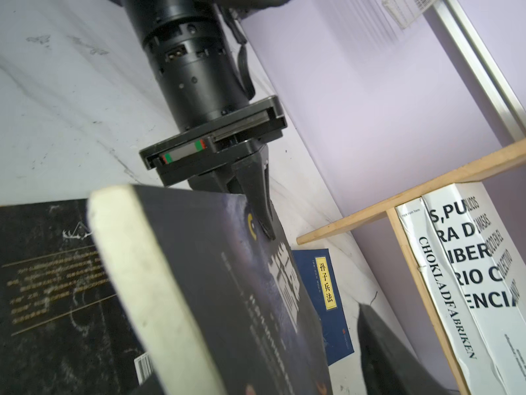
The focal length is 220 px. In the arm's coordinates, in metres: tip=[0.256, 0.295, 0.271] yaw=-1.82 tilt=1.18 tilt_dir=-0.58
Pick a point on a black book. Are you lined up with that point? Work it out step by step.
Black book: at (56, 342)
Spot straight below the gripper: (153, 341)
Gap right in the picture: about -0.078 m
Gap up in the picture: about -0.002 m
Picture right, in the arm's axes = (cos(yaw), sin(yaw)) = (cos(-1.82), sin(-1.82)) = (-0.247, -0.969)
Picture up, in the arm's axes = (-sin(yaw), cos(yaw)) = (0.969, -0.247)
Move = gap right * picture right + gap up * picture up = -0.078 * (-0.247, -0.969) + (-0.002) * (0.969, -0.247) = (0.017, 0.076) m
Target = tip + move = (0.256, 0.295) + (0.017, 0.076) = (0.273, 0.371) m
Length of the move = sqrt(0.017^2 + 0.076^2) = 0.078 m
Lined up (within 0.02 m)? 0.078 >= 0.02, so no
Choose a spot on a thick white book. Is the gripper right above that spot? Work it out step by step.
Thick white book: at (510, 325)
Spot straight below the gripper: (153, 341)
Gap right in the picture: about 0.297 m
Gap up in the picture: about 0.010 m
Picture right, in the arm's axes = (cos(yaw), sin(yaw)) = (cos(-1.82), sin(-1.82)) = (-0.247, -0.969)
Picture up, in the arm's axes = (-sin(yaw), cos(yaw)) = (0.969, -0.247)
Move = gap right * picture right + gap up * picture up = 0.297 * (-0.247, -0.969) + 0.010 * (0.969, -0.247) = (-0.064, -0.290) m
Target = tip + move = (0.256, 0.295) + (-0.064, -0.290) = (0.192, 0.005) m
Length of the move = sqrt((-0.064)^2 + (-0.290)^2) = 0.297 m
Lined up (within 0.02 m)? 0.297 >= 0.02, so no
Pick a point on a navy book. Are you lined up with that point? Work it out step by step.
Navy book: at (314, 266)
Spot straight below the gripper: (153, 341)
Gap right in the picture: about 0.260 m
Gap up in the picture: about 0.123 m
Picture right, in the arm's axes = (cos(yaw), sin(yaw)) = (cos(-1.82), sin(-1.82)) = (-0.247, -0.969)
Picture up, in the arm's axes = (-sin(yaw), cos(yaw)) = (0.969, -0.247)
Move = gap right * picture right + gap up * picture up = 0.260 * (-0.247, -0.969) + 0.123 * (0.969, -0.247) = (0.055, -0.282) m
Target = tip + move = (0.256, 0.295) + (0.055, -0.282) = (0.311, 0.013) m
Length of the move = sqrt(0.055^2 + (-0.282)^2) = 0.287 m
Lined up (within 0.02 m)? 0.287 >= 0.02, so no
